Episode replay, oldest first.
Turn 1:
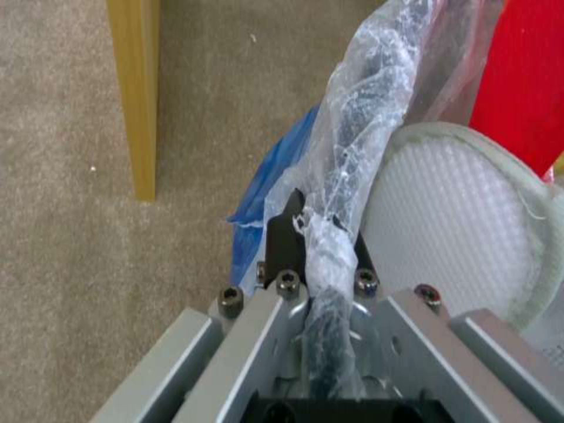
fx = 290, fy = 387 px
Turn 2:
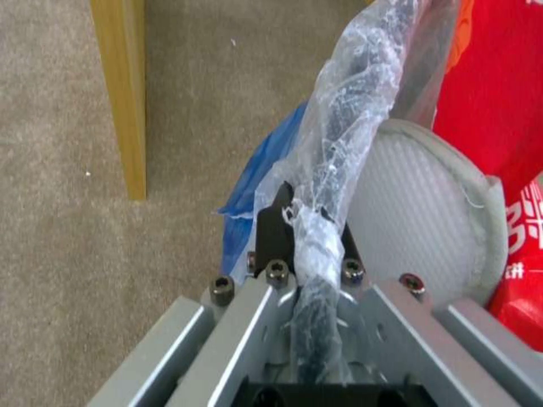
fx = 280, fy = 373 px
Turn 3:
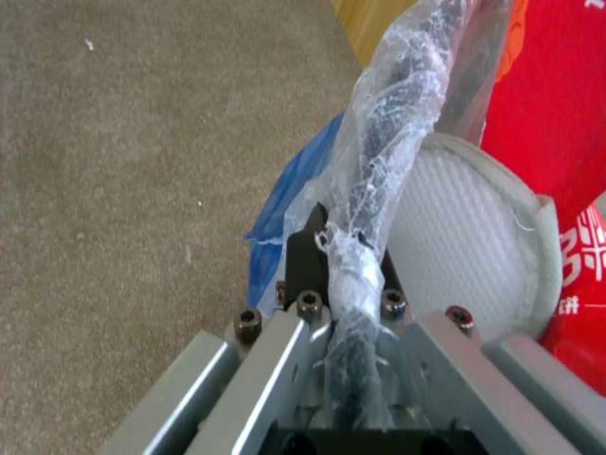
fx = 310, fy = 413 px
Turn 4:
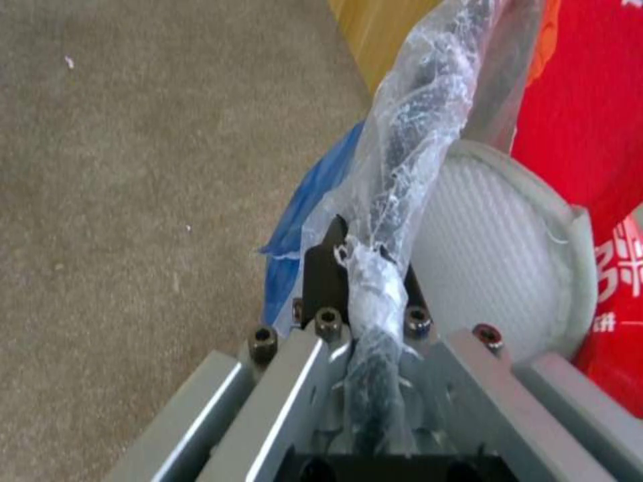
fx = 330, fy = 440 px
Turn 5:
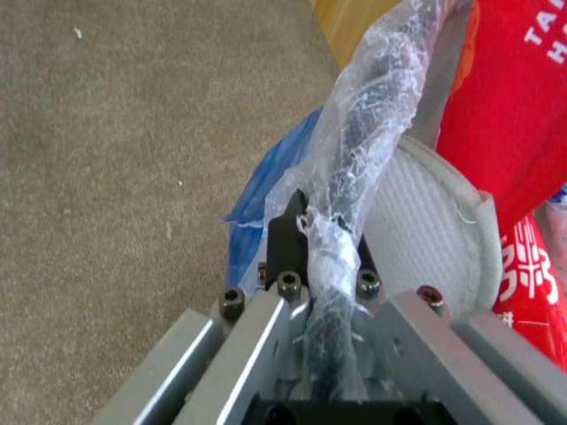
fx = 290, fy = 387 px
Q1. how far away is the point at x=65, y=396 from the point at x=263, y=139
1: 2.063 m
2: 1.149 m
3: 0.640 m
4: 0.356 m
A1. 4

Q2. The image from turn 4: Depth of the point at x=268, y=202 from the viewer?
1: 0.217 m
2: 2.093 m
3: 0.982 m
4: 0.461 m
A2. 4

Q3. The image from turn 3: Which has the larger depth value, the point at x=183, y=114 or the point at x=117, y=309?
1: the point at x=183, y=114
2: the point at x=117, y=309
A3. 1

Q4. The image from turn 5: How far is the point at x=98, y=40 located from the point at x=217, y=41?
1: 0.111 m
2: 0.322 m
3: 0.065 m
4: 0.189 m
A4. 4

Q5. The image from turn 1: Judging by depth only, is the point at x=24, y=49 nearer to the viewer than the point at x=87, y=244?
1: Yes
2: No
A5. 2

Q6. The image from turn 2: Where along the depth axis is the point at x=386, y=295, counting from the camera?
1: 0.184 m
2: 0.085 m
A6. 2

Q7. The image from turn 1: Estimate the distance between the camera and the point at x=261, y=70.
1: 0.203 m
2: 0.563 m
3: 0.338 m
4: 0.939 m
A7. 2

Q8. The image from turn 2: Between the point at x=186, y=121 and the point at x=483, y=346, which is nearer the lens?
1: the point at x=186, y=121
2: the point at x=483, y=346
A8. 2

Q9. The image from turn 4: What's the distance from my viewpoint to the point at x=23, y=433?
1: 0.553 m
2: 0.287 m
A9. 2

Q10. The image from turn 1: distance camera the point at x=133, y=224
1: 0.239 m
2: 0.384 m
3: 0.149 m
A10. 2

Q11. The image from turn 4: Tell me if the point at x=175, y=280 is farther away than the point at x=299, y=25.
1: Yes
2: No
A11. 2

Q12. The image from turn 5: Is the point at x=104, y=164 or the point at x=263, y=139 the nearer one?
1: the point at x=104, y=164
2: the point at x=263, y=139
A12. 1

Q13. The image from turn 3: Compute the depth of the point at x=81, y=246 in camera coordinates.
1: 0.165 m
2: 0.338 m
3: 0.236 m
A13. 2

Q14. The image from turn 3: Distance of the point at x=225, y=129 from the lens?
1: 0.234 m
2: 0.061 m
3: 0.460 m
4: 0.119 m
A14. 3

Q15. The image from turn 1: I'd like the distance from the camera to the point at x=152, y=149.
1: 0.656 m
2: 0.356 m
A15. 2

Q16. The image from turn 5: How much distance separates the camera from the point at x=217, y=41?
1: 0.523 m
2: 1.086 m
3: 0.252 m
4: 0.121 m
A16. 1

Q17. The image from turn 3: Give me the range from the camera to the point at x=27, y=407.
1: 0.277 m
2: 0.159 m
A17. 1

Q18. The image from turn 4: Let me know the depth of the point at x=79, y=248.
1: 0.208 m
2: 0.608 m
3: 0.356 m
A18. 3

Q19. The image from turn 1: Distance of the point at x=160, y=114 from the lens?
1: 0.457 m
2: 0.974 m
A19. 1

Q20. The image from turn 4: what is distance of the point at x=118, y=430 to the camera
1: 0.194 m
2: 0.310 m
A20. 2

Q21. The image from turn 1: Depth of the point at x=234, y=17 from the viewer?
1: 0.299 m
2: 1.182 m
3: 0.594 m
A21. 3

